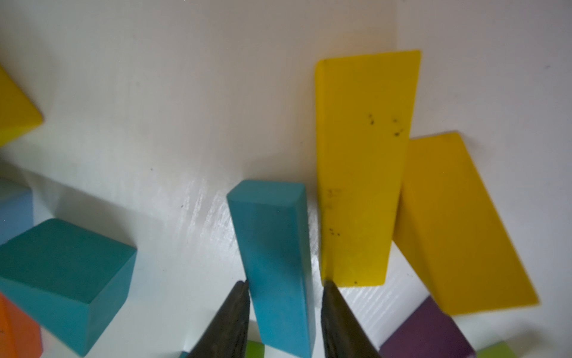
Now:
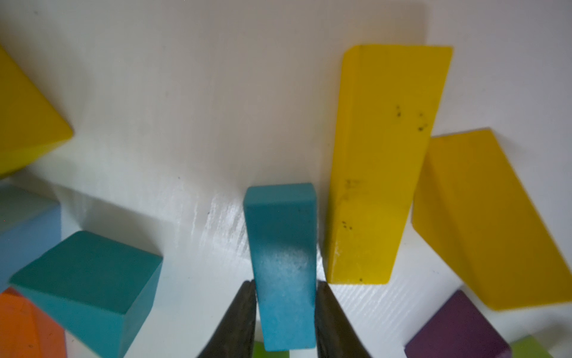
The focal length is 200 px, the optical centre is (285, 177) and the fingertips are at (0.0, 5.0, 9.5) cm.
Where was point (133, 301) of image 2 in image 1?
[100, 291]
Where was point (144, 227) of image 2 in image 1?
[117, 217]
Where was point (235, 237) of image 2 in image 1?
[209, 231]
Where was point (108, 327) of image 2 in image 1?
[73, 316]
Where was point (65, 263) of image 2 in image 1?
[31, 251]
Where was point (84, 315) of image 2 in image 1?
[47, 303]
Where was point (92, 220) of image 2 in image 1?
[65, 208]
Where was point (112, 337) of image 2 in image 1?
[77, 326]
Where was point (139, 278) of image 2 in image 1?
[109, 268]
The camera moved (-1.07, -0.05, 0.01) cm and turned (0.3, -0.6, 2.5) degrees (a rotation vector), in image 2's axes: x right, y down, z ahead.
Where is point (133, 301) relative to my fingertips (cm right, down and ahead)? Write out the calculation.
Match in image 1: (100, 291)
Lens distortion: small
With the camera's turn undone = (100, 291) rotated by (-0.3, 0.6, -2.5) degrees = (108, 299)
Shift in x = 108 - 133 = -25 px
Pixels from centre = 108 - 285 = -177 px
Depth = (focal length * move right - pixels from centre * move ahead) / shift = (200 * (-1.07) - (-177) * 0.01) / (-25) = (-214 - (-1.77)) / (-25) = -212.23 / (-25) = 8.5 cm
Right of the camera ≈ -6.5 cm
Down from the camera ≈ 4.9 cm
From the fingertips = (right, down, depth) - fingertips = (-6.5, 4.9, 8.5) - (0.0, 5.0, 9.5) = (-6.5, -0.1, -1.0) cm
Between the fingers? no
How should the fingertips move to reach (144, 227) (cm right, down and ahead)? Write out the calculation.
Match in image 1: (117, 217)
Lens distortion: small
With the camera's turn undone = (117, 217) rotated by (-0.3, 0.6, -2.5) degrees = (122, 225)
Shift in x = 122 - 144 = -22 px
Pixels from centre = 122 - 285 = -163 px
Depth = (focal length * move right - pixels from centre * move ahead) / shift = (200 * (-1.07) - (-163) * 0.01) / (-22) = (-214 - (-1.63)) / (-22) = -212.37 / (-22) = 9.7 cm
Right of the camera ≈ -6.8 cm
Down from the camera ≈ 2.2 cm
From the fingertips = (right, down, depth) - fingertips = (-6.8, 2.2, 9.7) - (0.0, 5.0, 9.5) = (-6.8, -2.8, 0.2) cm
Between the fingers? no
